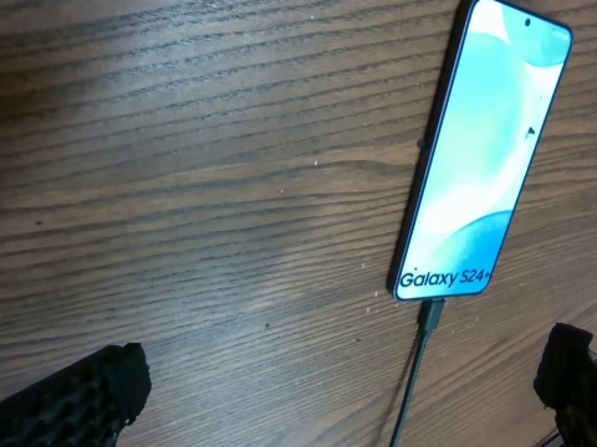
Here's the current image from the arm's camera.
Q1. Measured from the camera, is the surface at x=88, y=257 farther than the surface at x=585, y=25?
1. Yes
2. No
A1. 2

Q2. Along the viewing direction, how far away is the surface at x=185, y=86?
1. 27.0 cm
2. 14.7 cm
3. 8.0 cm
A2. 2

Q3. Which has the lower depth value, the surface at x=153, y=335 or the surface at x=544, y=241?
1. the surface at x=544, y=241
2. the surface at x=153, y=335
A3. 2

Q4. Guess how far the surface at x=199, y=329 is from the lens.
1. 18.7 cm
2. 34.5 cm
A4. 1

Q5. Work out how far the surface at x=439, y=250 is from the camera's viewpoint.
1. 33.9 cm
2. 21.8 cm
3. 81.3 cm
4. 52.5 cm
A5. 2

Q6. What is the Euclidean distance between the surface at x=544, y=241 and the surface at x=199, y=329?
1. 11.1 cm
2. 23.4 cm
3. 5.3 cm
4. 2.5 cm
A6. 2

